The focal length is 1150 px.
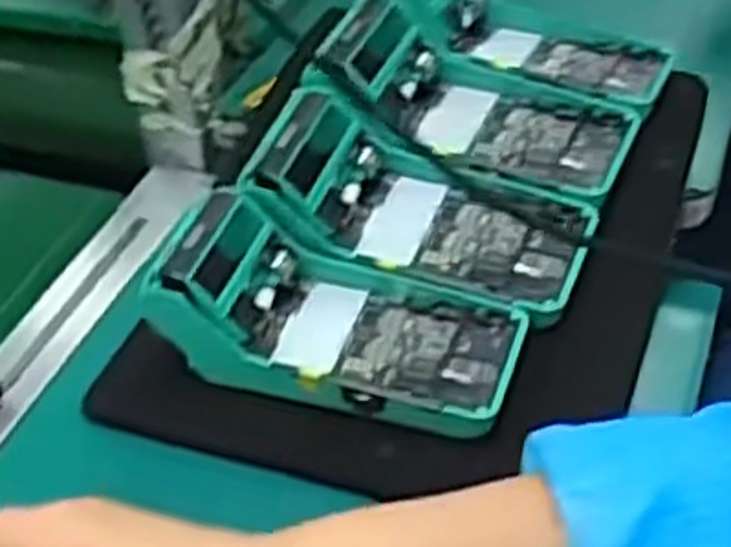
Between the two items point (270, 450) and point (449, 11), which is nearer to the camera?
point (270, 450)

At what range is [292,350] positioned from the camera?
0.53m

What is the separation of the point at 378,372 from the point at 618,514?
18.1 centimetres

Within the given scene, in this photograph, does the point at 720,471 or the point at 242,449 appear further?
the point at 242,449

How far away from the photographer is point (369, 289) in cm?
56.9

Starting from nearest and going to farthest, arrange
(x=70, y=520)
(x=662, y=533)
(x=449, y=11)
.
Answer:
(x=662, y=533) → (x=70, y=520) → (x=449, y=11)

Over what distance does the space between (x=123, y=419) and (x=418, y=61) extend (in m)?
0.25

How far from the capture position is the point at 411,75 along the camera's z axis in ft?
2.08

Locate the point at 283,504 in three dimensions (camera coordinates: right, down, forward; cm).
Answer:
(-3.8, 10.7, 52.6)

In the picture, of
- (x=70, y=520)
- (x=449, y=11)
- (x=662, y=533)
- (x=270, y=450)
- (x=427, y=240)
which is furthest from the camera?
(x=449, y=11)

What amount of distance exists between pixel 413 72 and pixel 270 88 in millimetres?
94

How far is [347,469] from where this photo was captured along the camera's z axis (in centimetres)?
51.7

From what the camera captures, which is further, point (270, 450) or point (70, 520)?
point (270, 450)

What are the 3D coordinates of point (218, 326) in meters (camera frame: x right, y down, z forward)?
(-0.067, 0.024, 0.522)

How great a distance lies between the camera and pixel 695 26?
125.0 cm

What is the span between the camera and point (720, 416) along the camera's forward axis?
1.298 feet

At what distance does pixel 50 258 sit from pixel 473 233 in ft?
1.02

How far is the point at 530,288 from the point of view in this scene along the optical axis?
0.55 m

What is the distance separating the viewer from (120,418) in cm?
54.2

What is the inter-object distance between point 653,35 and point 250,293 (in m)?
0.84

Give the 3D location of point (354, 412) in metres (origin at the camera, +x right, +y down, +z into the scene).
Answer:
(-0.005, 0.064, 0.524)

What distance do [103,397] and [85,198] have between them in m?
0.20

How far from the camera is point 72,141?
2.577 ft
